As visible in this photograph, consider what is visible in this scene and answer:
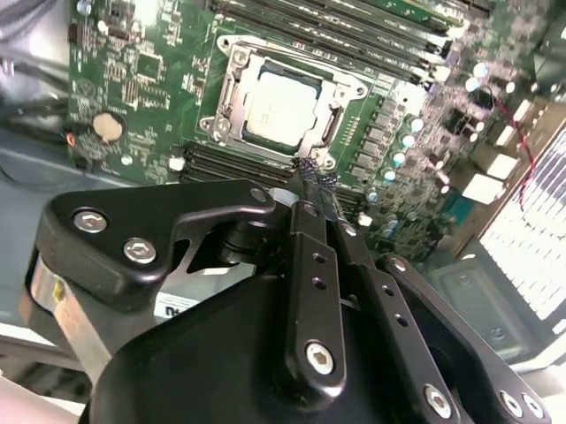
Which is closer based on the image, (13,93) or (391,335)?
(391,335)

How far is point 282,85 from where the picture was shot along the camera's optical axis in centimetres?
22.7

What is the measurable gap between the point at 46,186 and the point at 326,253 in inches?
8.89

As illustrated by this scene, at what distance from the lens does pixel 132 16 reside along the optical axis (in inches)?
8.49

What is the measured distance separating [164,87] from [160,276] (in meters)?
0.201

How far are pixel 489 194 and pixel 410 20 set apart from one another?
12.7 cm

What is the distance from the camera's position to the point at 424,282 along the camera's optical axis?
11.4 centimetres

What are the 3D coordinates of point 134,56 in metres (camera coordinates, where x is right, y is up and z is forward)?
(-0.096, 0.101, 0.228)

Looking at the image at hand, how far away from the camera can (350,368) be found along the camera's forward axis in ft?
0.236

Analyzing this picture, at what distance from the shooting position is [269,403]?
0.192 ft

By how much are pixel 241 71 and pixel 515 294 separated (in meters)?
0.219

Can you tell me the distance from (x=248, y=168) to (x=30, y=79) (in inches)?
6.70

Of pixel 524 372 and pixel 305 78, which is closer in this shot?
pixel 524 372

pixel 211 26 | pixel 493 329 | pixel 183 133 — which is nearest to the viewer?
pixel 493 329

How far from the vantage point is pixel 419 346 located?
7.6 centimetres

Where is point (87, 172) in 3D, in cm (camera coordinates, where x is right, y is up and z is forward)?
(-14.5, 2.8, 26.1)

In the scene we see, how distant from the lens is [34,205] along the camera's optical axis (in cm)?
22.1

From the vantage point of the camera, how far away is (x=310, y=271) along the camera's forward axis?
0.085 metres

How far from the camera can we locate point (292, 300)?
0.073 metres

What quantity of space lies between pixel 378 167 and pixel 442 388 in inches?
8.34

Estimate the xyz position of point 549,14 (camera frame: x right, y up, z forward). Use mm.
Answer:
(162, 119, 211)

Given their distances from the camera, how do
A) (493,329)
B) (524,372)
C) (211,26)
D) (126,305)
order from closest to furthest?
(126,305) → (524,372) → (493,329) → (211,26)

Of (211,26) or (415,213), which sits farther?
(415,213)
